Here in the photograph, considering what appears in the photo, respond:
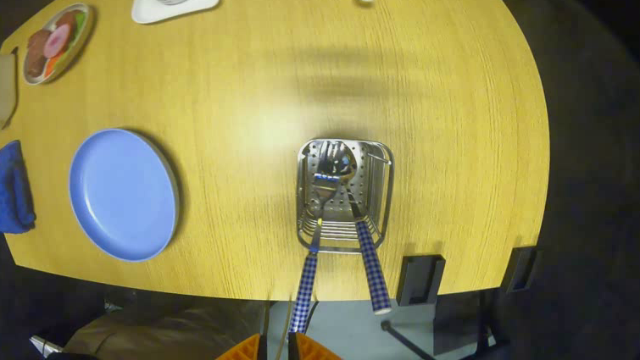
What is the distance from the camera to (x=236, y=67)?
0.31 metres

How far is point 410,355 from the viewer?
1.17m

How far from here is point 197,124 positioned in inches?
12.55

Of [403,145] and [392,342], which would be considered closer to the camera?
[403,145]

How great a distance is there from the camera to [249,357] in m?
0.10

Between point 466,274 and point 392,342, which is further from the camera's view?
point 392,342

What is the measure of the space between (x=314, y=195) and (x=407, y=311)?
1163 mm

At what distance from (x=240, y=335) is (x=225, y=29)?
587 mm

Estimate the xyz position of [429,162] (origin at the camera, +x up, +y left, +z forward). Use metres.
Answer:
(0.029, -0.132, 0.318)

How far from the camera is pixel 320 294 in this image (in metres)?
0.35

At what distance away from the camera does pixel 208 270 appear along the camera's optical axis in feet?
1.14

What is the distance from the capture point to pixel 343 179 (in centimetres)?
30.2

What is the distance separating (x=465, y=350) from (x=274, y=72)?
1.66 meters

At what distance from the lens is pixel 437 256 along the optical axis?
0.33 m

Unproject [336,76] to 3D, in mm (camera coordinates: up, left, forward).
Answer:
(141, -22, 308)

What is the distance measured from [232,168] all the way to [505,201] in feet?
1.19

